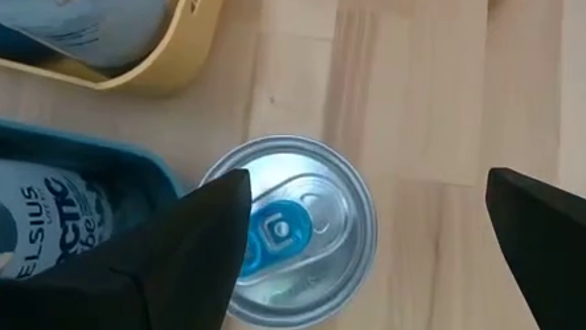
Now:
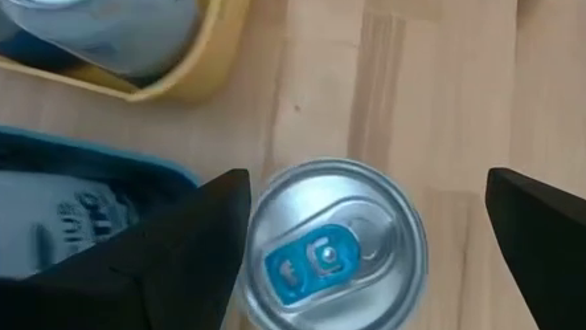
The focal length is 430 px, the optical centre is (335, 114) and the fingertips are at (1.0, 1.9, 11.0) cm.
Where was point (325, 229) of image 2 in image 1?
[278, 204]
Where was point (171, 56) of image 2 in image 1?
[141, 46]
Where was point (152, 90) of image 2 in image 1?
[120, 80]
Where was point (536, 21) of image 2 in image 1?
[506, 14]
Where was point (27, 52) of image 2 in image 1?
[0, 44]
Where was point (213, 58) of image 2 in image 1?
[185, 50]
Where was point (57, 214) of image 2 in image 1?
[22, 198]
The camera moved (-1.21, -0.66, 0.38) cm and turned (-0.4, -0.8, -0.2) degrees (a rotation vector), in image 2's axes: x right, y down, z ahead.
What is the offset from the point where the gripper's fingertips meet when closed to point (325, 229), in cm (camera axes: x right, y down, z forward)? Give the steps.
In image 1: (278, 204)
Lens distortion: small
Without the rotation = (278, 204) rotated by (0.4, 0.8, 0.2) degrees = (284, 201)
Parallax in x = 284 - 325 = -41 px
Pixels from centre = 284 - 335 = -51 px
Depth = (focal length * move right - pixels from centre * move ahead) / parallax = (430 * (-1.21) - (-51) * 0.38) / (-41) = (-520.3 - (-19.38)) / (-41) = -500.92 / (-41) = 12.2 cm
Right of the camera = (x - centre x) * depth / focal length = (325 - 335) * 12.2 / 430 = -0.3 cm
Down from the camera = (y - centre y) * depth / focal length = (229 - 114) * 12.2 / 430 = 3.3 cm
From the fingertips = (right, down, depth) - fingertips = (-0.3, 3.3, 12.2) - (1.0, 1.9, 11.0) = (-1.3, 1.4, 1.2) cm
Would the fingertips close on that exact spot? maybe
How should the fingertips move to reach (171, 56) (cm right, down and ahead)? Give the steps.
In image 1: (141, 46)
Lens distortion: small
Without the rotation = (141, 46) rotated by (0.4, 0.8, 0.2) degrees = (148, 43)
Parallax in x = 148 - 171 = -23 px
Pixels from centre = 148 - 335 = -187 px
Depth = (focal length * move right - pixels from centre * move ahead) / parallax = (430 * (-1.21) - (-187) * 0.38) / (-23) = (-520.3 - (-71.06)) / (-23) = -449.24 / (-23) = 19.5 cm
Right of the camera = (x - centre x) * depth / focal length = (171 - 335) * 19.5 / 430 = -7.4 cm
Down from the camera = (y - centre y) * depth / focal length = (56 - 114) * 19.5 / 430 = -2.6 cm
From the fingertips = (right, down, depth) - fingertips = (-7.4, -2.6, 19.5) - (1.0, 1.9, 11.0) = (-8.4, -4.5, 8.5) cm
Would the fingertips close on that exact spot? no
